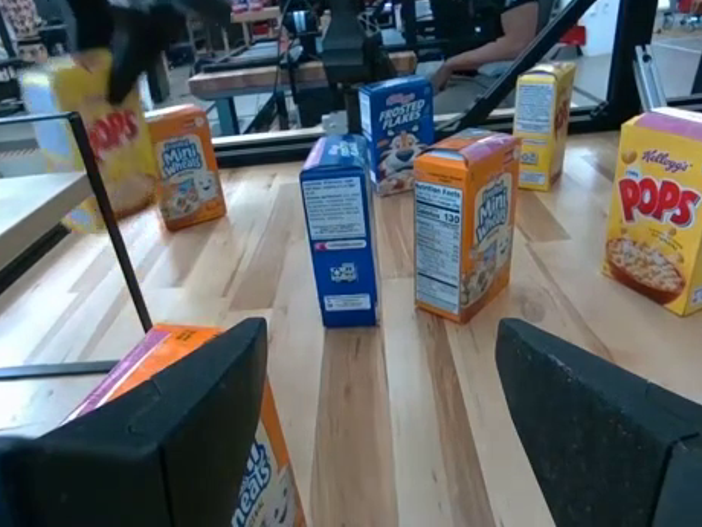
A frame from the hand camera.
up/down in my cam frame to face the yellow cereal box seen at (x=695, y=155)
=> up
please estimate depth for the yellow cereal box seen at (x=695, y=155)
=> 299 mm
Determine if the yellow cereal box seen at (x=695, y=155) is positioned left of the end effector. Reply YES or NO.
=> NO
